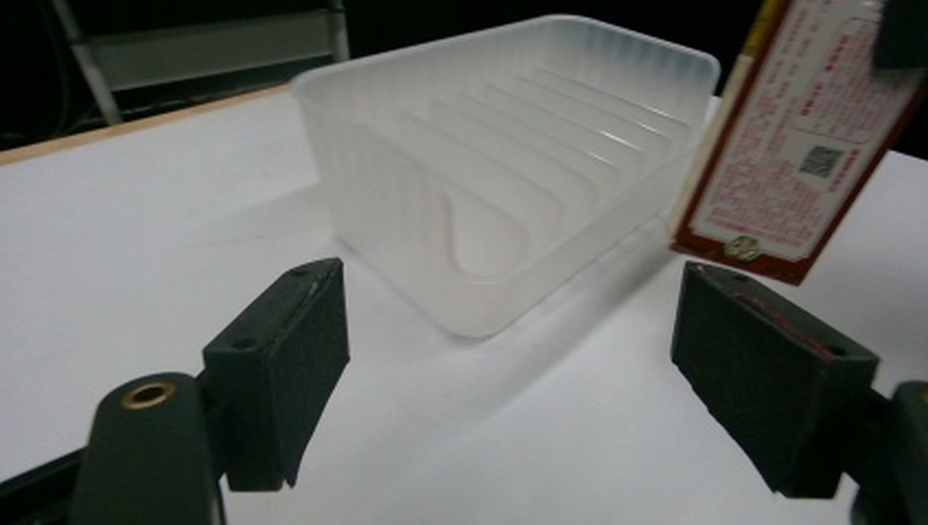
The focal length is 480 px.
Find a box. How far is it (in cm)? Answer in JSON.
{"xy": [813, 114], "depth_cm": 18.0}
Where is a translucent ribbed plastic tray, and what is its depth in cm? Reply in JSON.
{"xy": [559, 171], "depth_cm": 24.3}
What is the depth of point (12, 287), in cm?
24.5
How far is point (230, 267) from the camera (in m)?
0.265
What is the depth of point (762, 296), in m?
0.080
